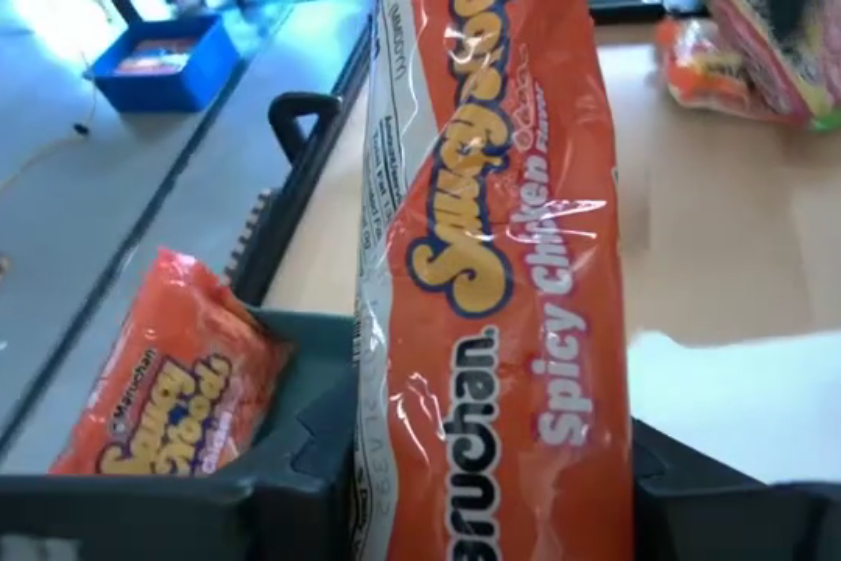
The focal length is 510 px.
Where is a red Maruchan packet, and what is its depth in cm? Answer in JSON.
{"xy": [181, 395], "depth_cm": 28.5}
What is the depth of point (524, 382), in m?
0.06
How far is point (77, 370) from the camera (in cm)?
151.3
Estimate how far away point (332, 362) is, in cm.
36.4
